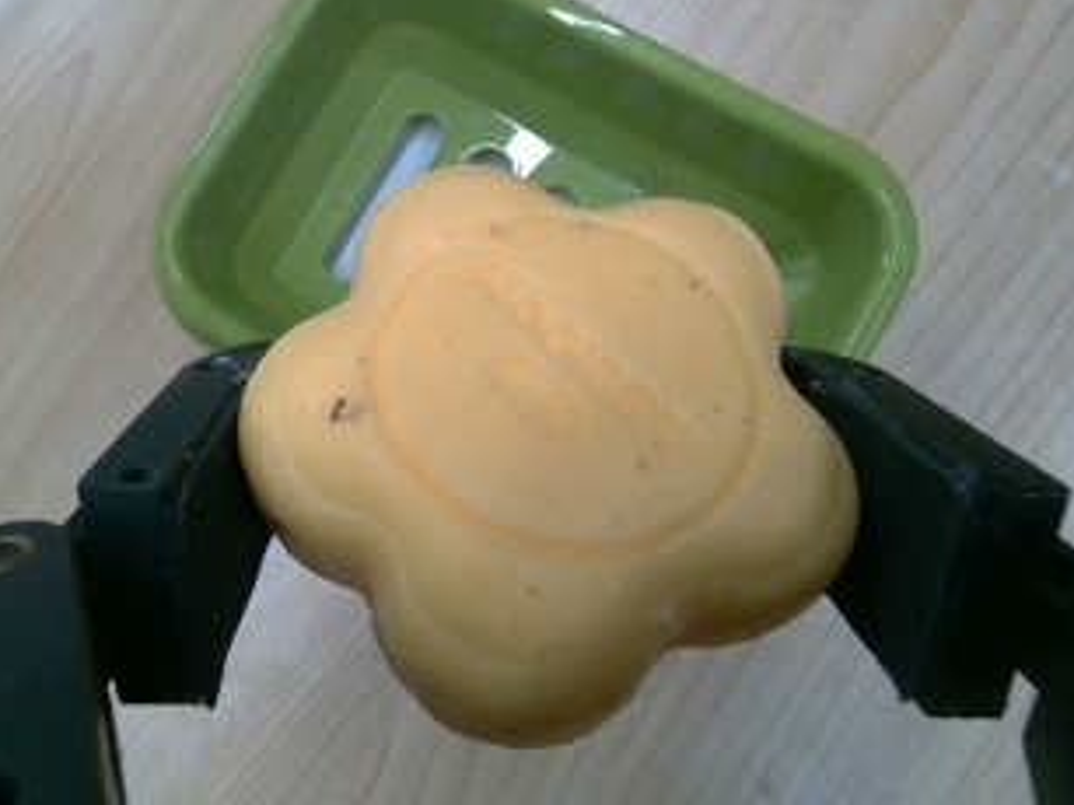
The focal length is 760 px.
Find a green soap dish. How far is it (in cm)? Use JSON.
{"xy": [439, 64], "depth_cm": 16.3}
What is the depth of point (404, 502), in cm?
6.8
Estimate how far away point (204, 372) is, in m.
0.090
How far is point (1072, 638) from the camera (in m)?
0.065
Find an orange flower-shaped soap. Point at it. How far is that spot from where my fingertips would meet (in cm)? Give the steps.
Where the fingertips would meet: pixel (515, 398), depth ≈ 11.2 cm
Orange flower-shaped soap: pixel (543, 460), depth ≈ 6.8 cm
Ahead = object depth − fingertip depth = 6.8 − 11.2 = -4.4 cm
Right of the fingertips ≈ -0.1 cm
Down from the fingertips ≈ 0.5 cm
Total distance = √(ahead² + right² + down²) = √((-4.4)² + (-0.1)² + 0.5²) = 4.4 cm
